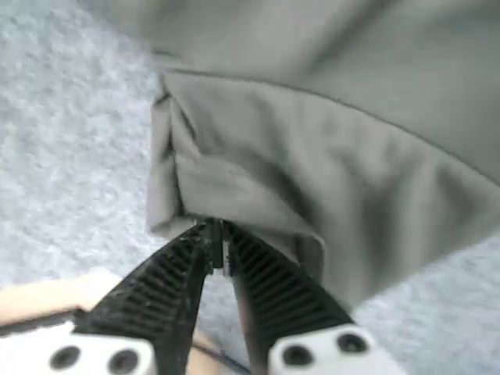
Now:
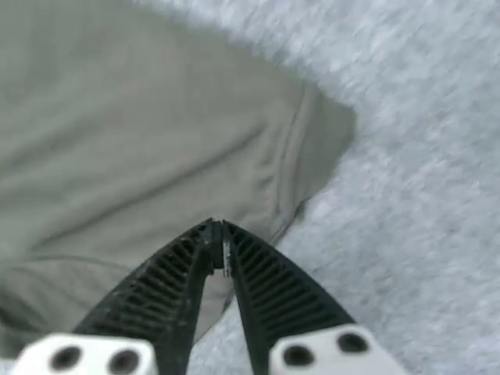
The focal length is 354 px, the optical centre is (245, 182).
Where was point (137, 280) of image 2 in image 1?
on the gripper
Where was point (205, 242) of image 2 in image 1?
on the gripper
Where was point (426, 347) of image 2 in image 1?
out of view
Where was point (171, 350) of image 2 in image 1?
on the gripper
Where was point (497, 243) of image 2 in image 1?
out of view
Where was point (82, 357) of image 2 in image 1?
on the gripper
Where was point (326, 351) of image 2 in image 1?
on the gripper
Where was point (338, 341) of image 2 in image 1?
on the gripper
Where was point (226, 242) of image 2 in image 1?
on the gripper
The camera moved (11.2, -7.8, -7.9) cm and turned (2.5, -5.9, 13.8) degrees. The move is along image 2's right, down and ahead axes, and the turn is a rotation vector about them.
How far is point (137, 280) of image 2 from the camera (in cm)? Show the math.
Same point in image 1: it moves with the camera, so can't triangulate
Depth ≈ 9.7 cm
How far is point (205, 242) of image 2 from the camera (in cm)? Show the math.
Same point in image 1: it moves with the camera, so can't triangulate
Depth ≈ 11.7 cm
